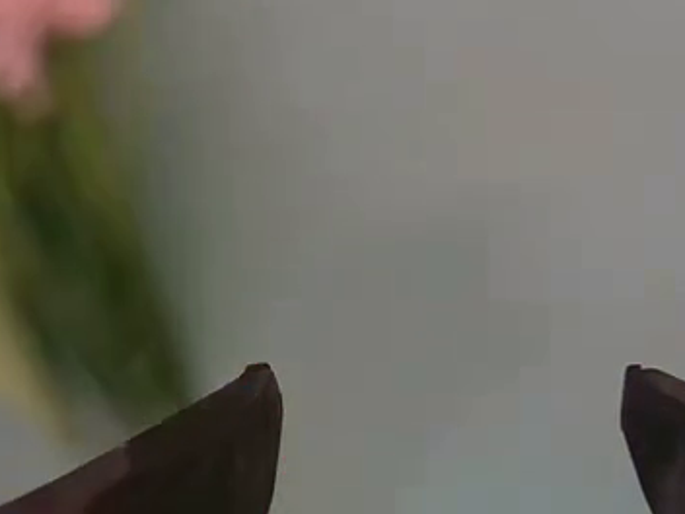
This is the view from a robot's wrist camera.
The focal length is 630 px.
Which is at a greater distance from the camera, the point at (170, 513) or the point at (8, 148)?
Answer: I'd go with the point at (8, 148).
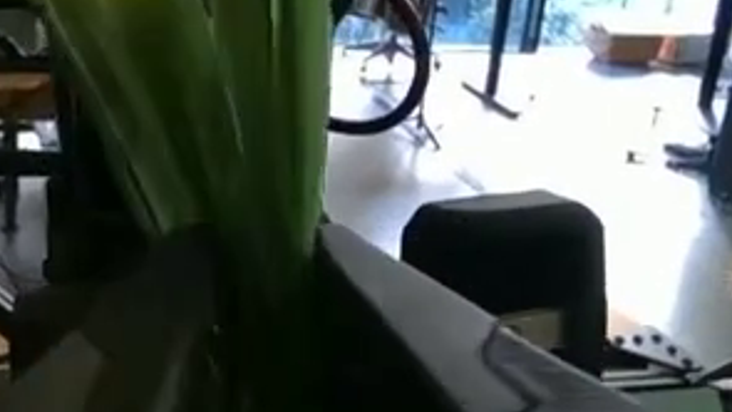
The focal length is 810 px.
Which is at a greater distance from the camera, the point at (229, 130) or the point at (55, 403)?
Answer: I'd go with the point at (229, 130).
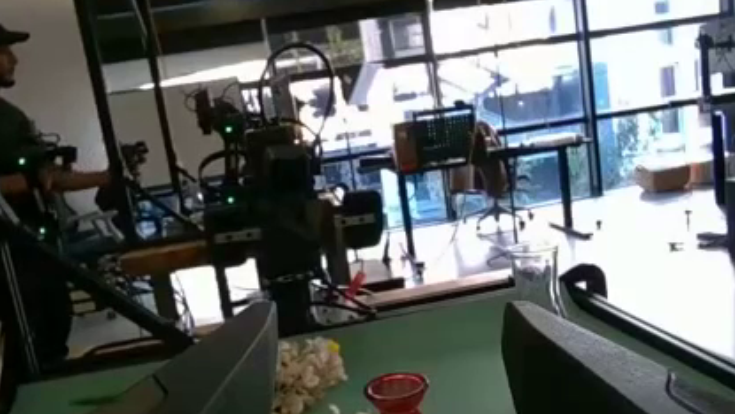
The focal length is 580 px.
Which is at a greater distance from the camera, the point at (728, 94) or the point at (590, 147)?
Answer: I'd go with the point at (590, 147).
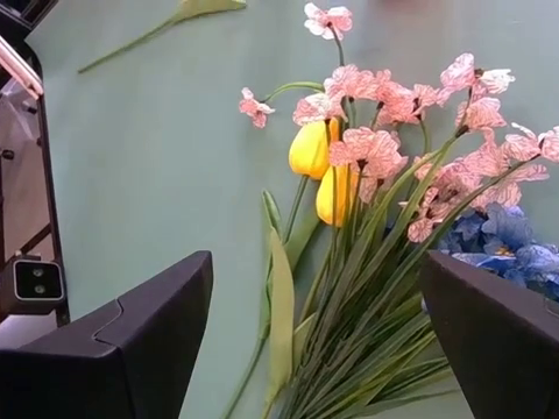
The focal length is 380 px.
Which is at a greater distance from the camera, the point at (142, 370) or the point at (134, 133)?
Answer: I'd go with the point at (134, 133).
